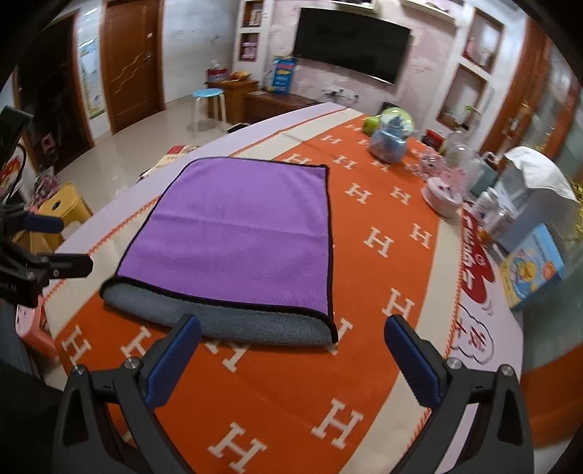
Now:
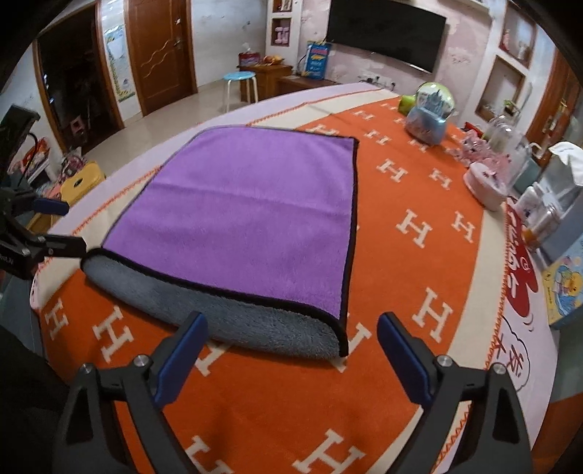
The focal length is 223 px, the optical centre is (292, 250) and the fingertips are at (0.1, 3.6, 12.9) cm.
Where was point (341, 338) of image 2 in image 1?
[333, 329]
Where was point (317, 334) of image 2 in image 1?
[315, 328]
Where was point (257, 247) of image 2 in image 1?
[259, 267]
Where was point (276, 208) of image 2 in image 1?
[268, 235]
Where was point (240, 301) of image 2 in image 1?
[255, 310]
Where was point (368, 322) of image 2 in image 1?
[349, 317]
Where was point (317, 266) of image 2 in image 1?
[307, 278]
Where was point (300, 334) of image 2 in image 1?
[303, 330]
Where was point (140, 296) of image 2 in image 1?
[168, 315]
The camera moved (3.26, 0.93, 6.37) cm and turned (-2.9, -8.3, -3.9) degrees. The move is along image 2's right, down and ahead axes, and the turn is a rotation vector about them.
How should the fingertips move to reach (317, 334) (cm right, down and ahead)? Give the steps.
Same point in image 1: (315, 328)
Lens distortion: small
Corrected for the turn = (315, 328) rotated by (2.9, 8.3, 3.9) degrees = (343, 320)
Shift in x = 343 − 317 = 26 px
Pixels from centre = 343 − 292 = 51 px
Depth = (focal length × move right − pixels from centre × move ahead) ÷ shift = (223 × 3.26 − 51 × 6.37) ÷ 26 = (726.98 − 324.87) ÷ 26 = 402.11 ÷ 26 = 15.5 cm
Right of the camera ≈ 1.8 cm
Down from the camera ≈ 6.2 cm
Offset = (right, down, depth) − fingertips = (1.8, 6.2, 15.5) − (0.1, 3.6, 12.9) = (1.7, 2.6, 2.6) cm
Would closing now pinch that exact spot? no
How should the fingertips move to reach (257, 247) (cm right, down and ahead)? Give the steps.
Same point in image 1: (259, 267)
Lens distortion: small
Corrected for the turn = (259, 267) rotated by (2.9, 8.3, 3.9) degrees = (291, 254)
Shift in x = 291 − 257 = 34 px
Pixels from centre = 291 − 292 = -1 px
Depth = (focal length × move right − pixels from centre × move ahead) ÷ shift = (223 × 3.26 − (-1) × 6.37) ÷ 34 = (726.98 − (-6.37)) ÷ 34 = 733.35 ÷ 34 = 21.6 cm
Right of the camera = (x − centre x) × depth ÷ focal length = (257 − 292) × 21.6 ÷ 223 = -3.4 cm
Down from the camera = (y − centre y) × depth ÷ focal length = (247 − 250) × 21.6 ÷ 223 = -0.3 cm
Offset = (right, down, depth) − fingertips = (-3.4, -0.3, 21.6) − (0.1, 3.6, 12.9) = (-3.5, -3.9, 8.7) cm
Would closing now pinch that exact spot? no
